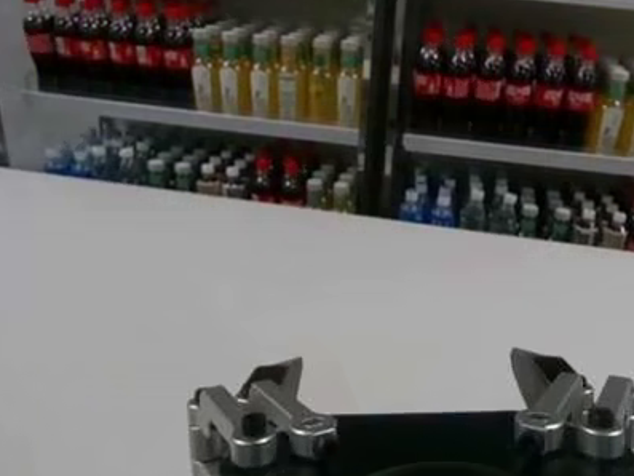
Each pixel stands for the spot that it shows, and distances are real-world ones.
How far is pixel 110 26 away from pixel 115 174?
1.230 ft

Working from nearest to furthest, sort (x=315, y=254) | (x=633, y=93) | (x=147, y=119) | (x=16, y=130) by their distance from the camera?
(x=315, y=254) < (x=633, y=93) < (x=147, y=119) < (x=16, y=130)

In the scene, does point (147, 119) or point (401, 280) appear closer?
point (401, 280)

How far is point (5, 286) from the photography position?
0.473 metres

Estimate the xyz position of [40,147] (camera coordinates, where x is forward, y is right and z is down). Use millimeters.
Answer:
(1672, -788, -259)

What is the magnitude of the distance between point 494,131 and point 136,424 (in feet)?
3.677

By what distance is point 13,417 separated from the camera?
340 millimetres

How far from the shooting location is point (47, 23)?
56.00 inches

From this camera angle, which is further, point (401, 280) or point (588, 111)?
point (588, 111)

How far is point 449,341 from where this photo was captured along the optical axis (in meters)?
0.404

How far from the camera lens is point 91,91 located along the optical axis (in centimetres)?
146.2

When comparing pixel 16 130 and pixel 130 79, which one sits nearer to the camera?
pixel 130 79

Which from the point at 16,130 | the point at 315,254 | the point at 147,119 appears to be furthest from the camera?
the point at 16,130

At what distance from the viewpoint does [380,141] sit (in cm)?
121.9

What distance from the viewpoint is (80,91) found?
1.464m

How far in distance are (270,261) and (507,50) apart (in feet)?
3.134

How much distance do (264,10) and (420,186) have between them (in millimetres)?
683

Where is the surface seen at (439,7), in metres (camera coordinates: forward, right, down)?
(1.394, 0.331, -0.617)

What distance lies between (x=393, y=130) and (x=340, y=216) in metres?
0.657

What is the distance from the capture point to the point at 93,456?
0.311 m

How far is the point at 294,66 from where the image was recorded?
130.8cm

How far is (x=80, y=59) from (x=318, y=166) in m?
0.643

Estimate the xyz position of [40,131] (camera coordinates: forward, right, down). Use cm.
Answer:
(168.4, -79.3, -30.8)
